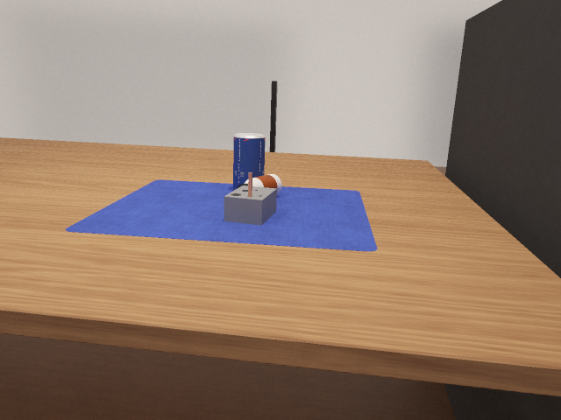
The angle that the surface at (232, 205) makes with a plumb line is 0°.
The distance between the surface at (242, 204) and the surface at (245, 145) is 22 centimeters.
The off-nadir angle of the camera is 75°.
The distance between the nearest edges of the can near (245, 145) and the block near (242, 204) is 11 centimeters.
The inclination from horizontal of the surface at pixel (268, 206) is 90°.
